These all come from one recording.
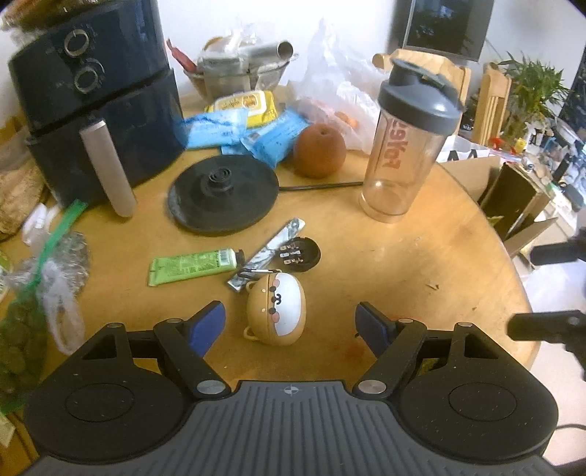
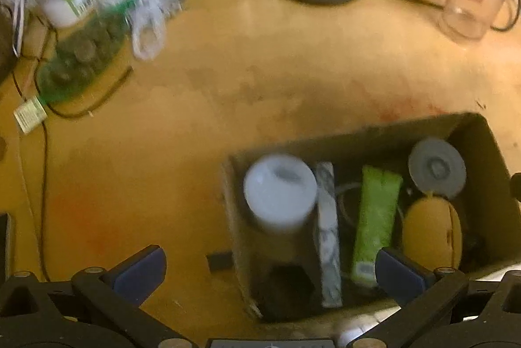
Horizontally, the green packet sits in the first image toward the left.
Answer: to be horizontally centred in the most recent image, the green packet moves left.
